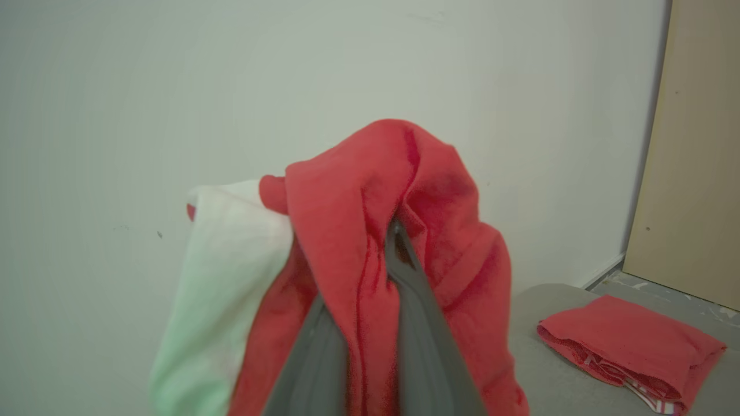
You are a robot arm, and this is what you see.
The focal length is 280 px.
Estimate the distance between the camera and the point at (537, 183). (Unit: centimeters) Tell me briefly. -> 69.3 cm from the camera.
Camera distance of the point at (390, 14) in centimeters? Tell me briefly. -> 40.2 cm, roughly.
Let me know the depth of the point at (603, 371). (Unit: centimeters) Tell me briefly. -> 34.7 cm, roughly.
